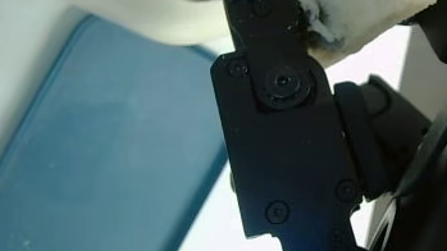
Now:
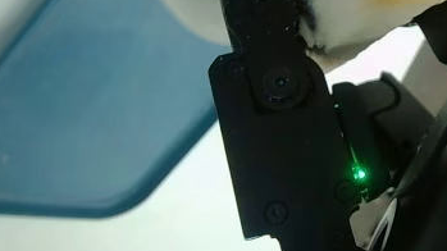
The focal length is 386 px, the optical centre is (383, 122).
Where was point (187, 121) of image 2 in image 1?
[196, 177]
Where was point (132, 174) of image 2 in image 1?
[150, 244]
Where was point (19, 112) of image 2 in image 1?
[34, 193]
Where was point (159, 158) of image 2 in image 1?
[173, 223]
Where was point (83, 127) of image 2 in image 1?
[95, 201]
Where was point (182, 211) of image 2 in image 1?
out of view
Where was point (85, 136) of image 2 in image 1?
[98, 210]
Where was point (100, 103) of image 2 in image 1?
[106, 174]
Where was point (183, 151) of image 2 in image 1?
[195, 212]
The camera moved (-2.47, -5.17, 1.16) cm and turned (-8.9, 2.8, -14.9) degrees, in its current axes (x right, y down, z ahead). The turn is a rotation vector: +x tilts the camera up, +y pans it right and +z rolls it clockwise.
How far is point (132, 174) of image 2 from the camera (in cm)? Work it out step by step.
Same point in image 1: (150, 244)
Lens distortion: small
Corrected for the turn = (150, 244) rotated by (8.9, -2.8, 14.9) degrees = (113, 118)
Disparity in y = 118 - 174 = -56 px
Pixels from centre = 118 - 122 = -4 px
Depth = (focal length * move down - pixels from centre * move ahead) / disparity = (386 * (-5.17) - (-4) * 1.16) / (-56) = (-1995.62 - (-4.64)) / (-56) = -1990.98 / (-56) = 35.6 cm
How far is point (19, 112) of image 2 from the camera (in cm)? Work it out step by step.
Same point in image 1: (34, 193)
Lens distortion: too large to triangulate
Estimated depth ~ 25.2 cm
